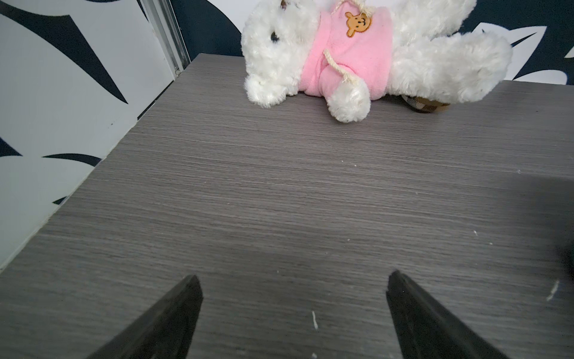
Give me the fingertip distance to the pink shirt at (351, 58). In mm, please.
251 mm.
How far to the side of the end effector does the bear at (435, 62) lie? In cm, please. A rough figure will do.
16 cm right.
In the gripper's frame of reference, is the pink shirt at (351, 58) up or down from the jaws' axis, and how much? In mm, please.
95 mm up.
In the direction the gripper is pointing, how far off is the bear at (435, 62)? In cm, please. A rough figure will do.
19 cm.
